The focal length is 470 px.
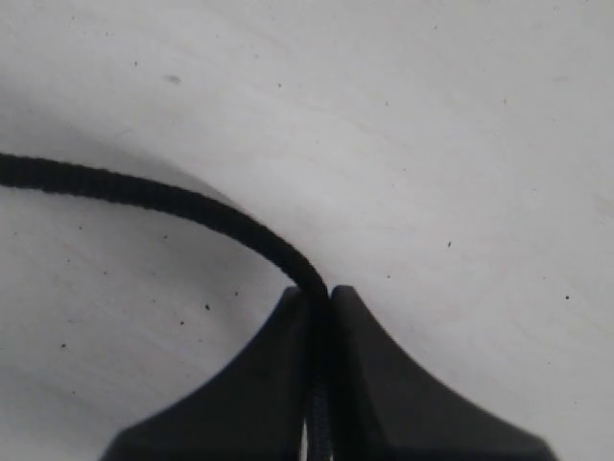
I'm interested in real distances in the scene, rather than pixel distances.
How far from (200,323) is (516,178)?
0.462 ft

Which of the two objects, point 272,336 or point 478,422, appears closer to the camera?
point 478,422

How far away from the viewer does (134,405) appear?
16.1 cm

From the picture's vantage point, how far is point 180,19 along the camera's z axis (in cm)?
14.5

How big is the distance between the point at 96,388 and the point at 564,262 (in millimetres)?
200

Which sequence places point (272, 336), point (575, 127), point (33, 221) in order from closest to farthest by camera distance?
point (272, 336) < point (33, 221) < point (575, 127)

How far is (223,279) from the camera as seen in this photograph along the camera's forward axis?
164 millimetres

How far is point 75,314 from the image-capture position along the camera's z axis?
150 mm

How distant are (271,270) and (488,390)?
12.2cm

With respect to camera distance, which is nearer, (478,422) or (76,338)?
(478,422)

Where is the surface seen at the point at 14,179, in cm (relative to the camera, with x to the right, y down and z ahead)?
(-8.3, -0.9, 13.7)

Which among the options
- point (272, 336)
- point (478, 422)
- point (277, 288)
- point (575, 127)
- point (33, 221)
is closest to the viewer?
point (478, 422)

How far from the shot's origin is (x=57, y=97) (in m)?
0.138

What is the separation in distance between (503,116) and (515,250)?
58mm

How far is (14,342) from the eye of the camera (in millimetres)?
146

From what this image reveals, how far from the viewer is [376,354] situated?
0.277ft

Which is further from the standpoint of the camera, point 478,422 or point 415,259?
point 415,259

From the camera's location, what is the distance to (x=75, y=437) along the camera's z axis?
157 millimetres

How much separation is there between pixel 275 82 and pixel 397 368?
0.108 meters

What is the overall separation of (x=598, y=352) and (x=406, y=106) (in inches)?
6.49

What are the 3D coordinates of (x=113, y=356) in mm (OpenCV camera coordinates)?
(-63, 48, 156)

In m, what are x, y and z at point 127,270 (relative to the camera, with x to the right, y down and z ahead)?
(-0.057, 0.019, 0.153)

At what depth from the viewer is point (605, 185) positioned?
0.219 m
